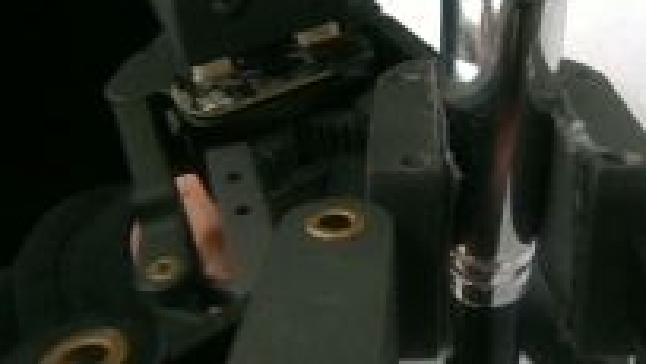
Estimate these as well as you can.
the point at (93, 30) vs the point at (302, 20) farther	the point at (93, 30)
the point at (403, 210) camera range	8.1 cm
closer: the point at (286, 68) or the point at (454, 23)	the point at (454, 23)
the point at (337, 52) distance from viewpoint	17.9 cm
